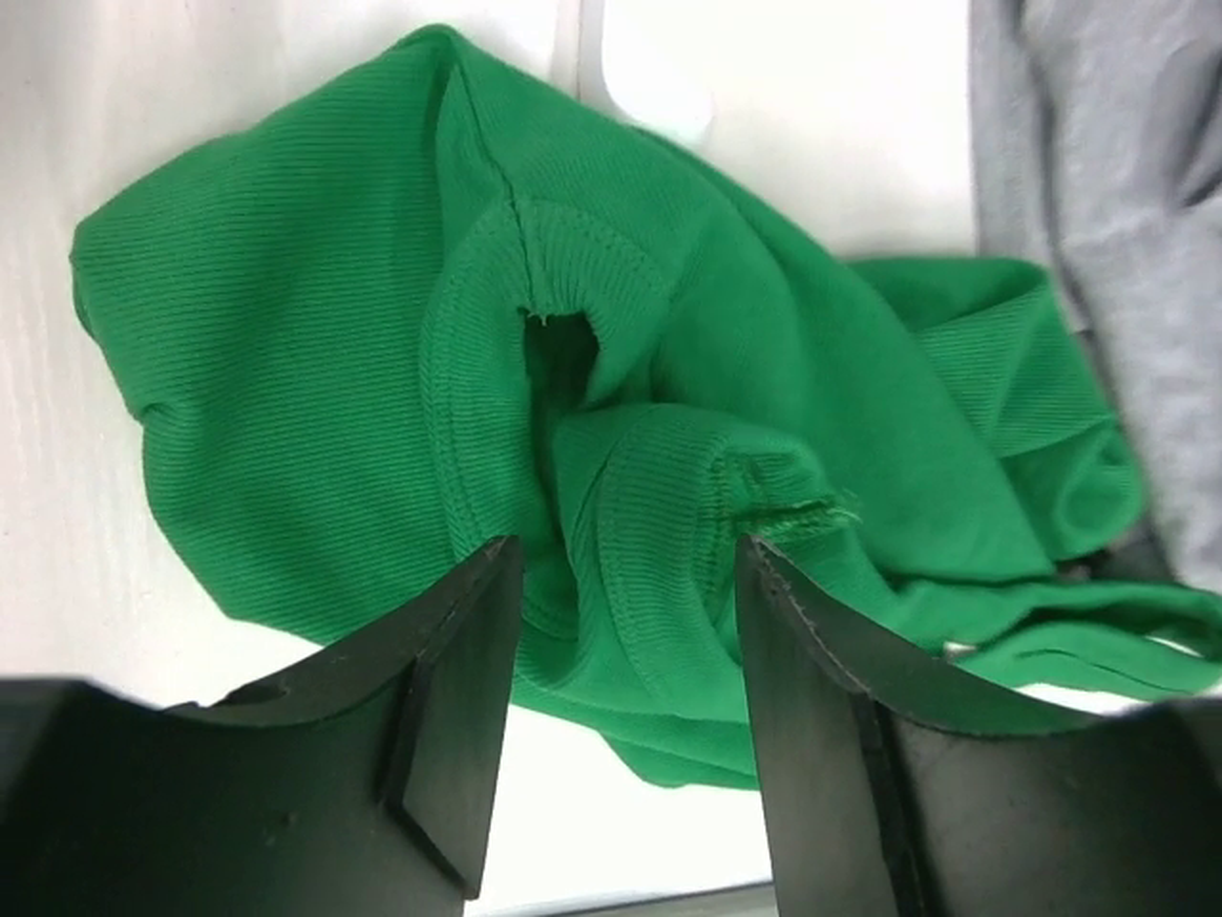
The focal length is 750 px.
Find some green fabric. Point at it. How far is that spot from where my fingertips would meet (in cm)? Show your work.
Where the fingertips would meet: at (625, 556), depth ≈ 14.9 cm
Green fabric: at (430, 314), depth ≈ 16.7 cm
Ahead = object depth − fingertip depth = 16.7 − 14.9 = 1.8 cm
Right of the fingertips ≈ -4.4 cm
Down from the fingertips ≈ -5.2 cm
Total distance = √(ahead² + right² + down²) = √(1.8² + (-4.4)² + (-5.2)²) = 7.0 cm
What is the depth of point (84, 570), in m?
0.201
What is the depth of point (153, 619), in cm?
20.9
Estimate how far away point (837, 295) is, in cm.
20.1
